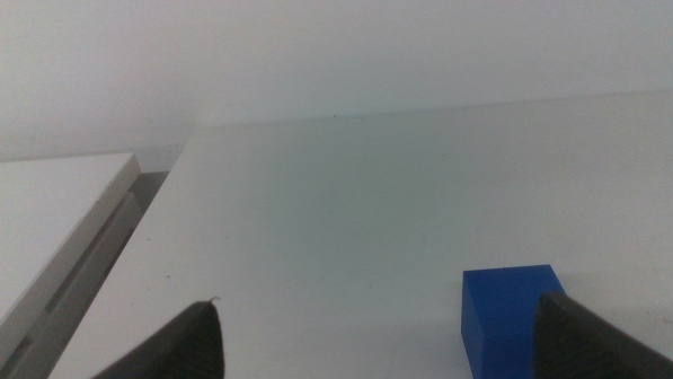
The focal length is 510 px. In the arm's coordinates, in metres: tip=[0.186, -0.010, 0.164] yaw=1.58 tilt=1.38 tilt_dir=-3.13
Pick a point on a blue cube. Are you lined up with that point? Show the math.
Blue cube: at (507, 328)
Where the gripper would land if it went straight down: below the picture
Gap right in the picture: about 0.063 m
Gap up in the picture: about 0.095 m
Picture right, in the arm's axes = (cos(yaw), sin(yaw)) = (cos(1.58), sin(1.58)) = (-0.009, 1.000)
Picture up, in the arm's axes = (-sin(yaw), cos(yaw)) = (-1.000, -0.009)
Move = gap right * picture right + gap up * picture up = 0.063 * (-0.009, 1.000) + 0.095 * (-1.000, -0.009) = (-0.096, 0.062) m
Target = tip + move = (0.186, -0.010) + (-0.096, 0.062) = (0.090, 0.052) m
Distance to move = sqrt((-0.096)^2 + 0.062^2) = 0.114 m
Lined up (within 0.02 m)? 0.114 >= 0.02, so no
